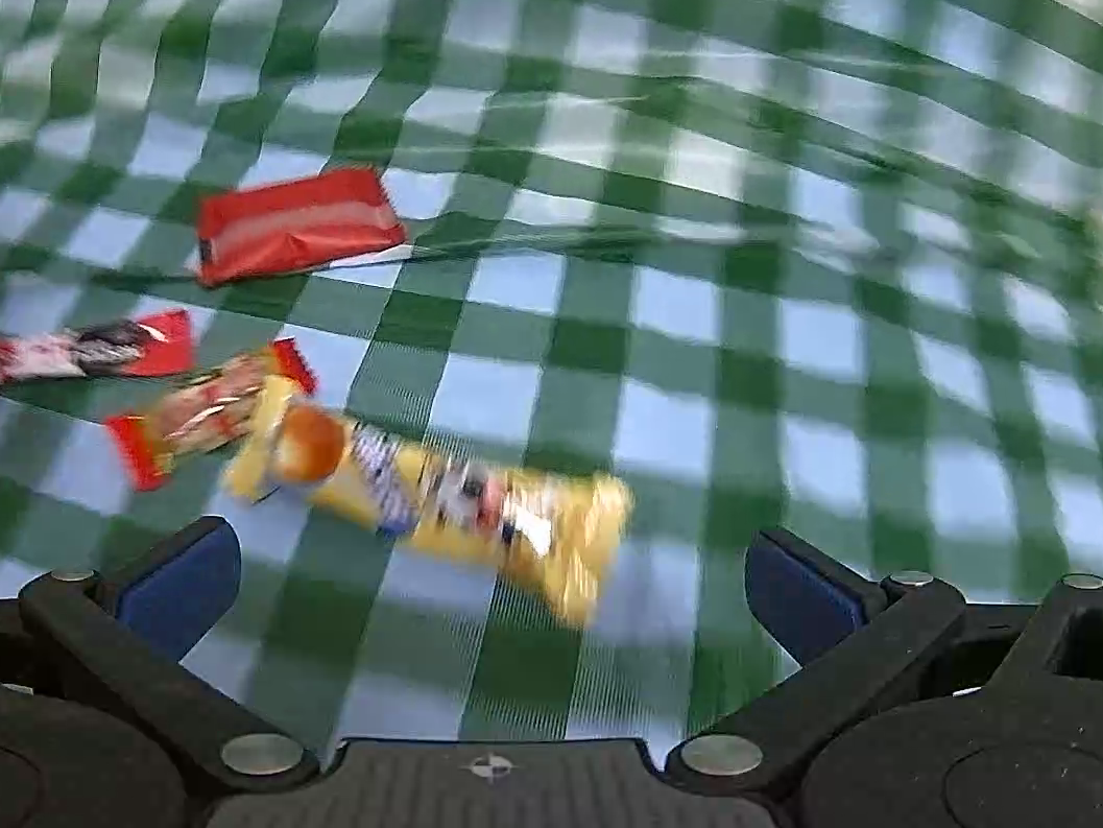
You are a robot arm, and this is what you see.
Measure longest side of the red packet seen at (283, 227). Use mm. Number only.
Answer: 80
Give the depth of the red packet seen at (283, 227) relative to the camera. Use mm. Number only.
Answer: 303
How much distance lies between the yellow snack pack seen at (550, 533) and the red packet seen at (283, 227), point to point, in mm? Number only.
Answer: 164
